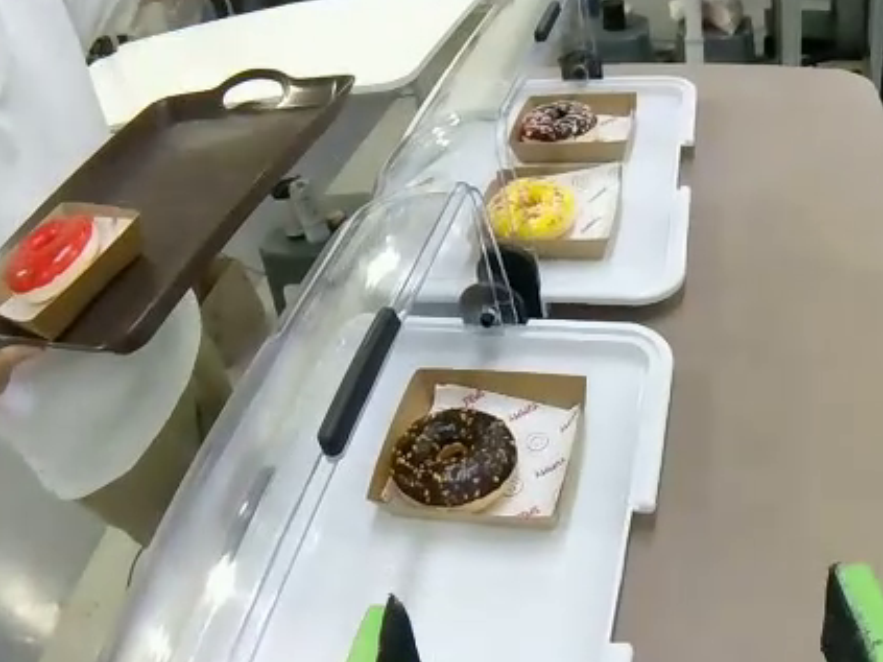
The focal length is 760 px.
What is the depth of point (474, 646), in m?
0.462
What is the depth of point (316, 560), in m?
0.520
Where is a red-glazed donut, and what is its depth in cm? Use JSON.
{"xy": [32, 276], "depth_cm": 48.3}
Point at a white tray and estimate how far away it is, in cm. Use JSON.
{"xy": [514, 608], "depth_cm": 47.8}
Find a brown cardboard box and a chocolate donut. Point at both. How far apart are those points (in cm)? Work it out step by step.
Brown cardboard box: at (550, 389), depth ≈ 59.1 cm
Chocolate donut: at (454, 462), depth ≈ 54.2 cm
Offset across the image ≈ 8.7 cm
Depth offset = 59.1 - 54.2 = 4.9 cm
Straight-line distance = √(offset across the image² + depth offset²) = √(8.7² + 4.9²) = 10.0 cm
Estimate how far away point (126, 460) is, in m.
0.818
